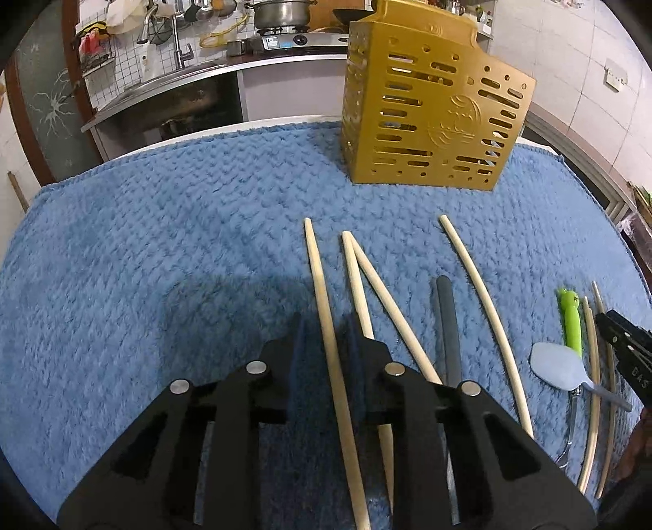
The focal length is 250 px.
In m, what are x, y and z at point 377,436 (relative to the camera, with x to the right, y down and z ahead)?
(0.023, 0.079, 0.092)

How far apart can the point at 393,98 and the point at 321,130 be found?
0.126 metres

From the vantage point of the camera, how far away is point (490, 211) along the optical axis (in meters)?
0.190

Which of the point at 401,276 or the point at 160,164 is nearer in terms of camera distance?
the point at 401,276

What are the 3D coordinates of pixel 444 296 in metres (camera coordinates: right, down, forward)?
(0.069, 0.021, 0.133)

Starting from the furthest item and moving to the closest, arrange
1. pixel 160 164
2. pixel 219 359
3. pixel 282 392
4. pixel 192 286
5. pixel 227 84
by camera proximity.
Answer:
pixel 227 84 > pixel 160 164 > pixel 192 286 > pixel 219 359 > pixel 282 392

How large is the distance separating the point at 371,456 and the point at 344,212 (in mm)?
150

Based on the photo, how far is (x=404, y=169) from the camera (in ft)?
0.620

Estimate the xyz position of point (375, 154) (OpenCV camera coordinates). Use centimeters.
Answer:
(3.7, -8.0, 17.7)

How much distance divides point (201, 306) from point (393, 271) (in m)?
0.113

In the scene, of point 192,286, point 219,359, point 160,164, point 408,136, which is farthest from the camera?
point 160,164

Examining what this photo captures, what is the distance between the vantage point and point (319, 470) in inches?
3.20

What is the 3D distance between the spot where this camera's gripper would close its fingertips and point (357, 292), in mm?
25

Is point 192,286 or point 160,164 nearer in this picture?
point 192,286

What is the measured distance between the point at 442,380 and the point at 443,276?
63mm

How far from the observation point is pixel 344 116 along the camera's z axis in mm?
202

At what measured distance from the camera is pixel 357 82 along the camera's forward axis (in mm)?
150

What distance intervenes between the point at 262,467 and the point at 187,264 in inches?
4.88

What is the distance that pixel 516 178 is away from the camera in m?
0.236

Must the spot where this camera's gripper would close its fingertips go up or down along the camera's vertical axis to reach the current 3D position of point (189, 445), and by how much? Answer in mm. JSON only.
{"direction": "down", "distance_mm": 17}

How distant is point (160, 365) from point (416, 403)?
12.3 centimetres

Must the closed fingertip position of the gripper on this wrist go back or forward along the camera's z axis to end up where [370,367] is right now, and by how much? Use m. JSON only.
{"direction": "back", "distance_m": 0.049}

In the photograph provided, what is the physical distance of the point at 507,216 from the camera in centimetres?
18.8

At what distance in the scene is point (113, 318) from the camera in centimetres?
11.6

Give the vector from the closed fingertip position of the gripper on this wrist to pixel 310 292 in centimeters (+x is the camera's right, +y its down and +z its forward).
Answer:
(-0.8, -1.7, 0.5)

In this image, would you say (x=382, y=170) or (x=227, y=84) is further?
(x=227, y=84)

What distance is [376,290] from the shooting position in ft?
0.447
